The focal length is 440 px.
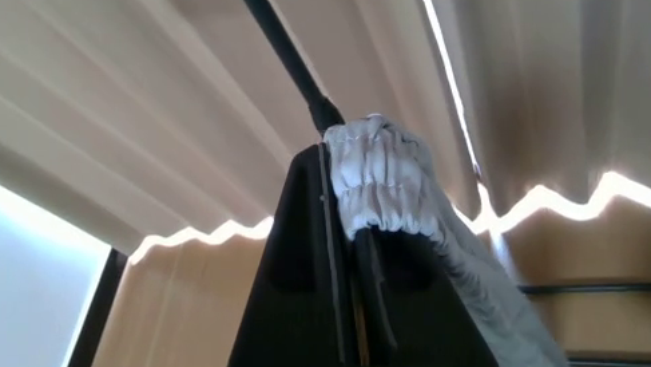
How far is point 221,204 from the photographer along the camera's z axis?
1.27m

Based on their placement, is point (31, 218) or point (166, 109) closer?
point (166, 109)

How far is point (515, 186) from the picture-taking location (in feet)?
3.31

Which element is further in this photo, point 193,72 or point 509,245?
point 509,245

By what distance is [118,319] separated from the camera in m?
1.63

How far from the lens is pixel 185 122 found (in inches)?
37.28

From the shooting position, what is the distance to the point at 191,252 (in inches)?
62.72

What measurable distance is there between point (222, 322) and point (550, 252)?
1006 mm

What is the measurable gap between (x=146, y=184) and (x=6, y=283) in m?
0.60

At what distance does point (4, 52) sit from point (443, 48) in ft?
2.74

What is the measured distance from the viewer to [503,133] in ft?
2.79

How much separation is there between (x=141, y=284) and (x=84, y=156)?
738mm

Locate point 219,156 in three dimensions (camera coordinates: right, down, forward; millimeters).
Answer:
(-260, -67, 1051)

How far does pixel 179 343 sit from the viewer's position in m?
1.47

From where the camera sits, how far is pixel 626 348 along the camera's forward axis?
0.95 meters

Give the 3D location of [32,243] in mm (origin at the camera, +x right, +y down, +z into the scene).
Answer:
(-986, 201, 1398)

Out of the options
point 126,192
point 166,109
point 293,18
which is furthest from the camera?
point 126,192

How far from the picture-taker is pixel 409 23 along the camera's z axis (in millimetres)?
655

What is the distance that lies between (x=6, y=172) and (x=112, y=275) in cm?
62.3

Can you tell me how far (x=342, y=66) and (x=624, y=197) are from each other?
79.9cm

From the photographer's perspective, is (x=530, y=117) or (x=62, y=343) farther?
(x=62, y=343)

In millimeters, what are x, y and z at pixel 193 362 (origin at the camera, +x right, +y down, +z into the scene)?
(-437, 589, 1405)

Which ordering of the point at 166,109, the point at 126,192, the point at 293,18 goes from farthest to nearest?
1. the point at 126,192
2. the point at 166,109
3. the point at 293,18
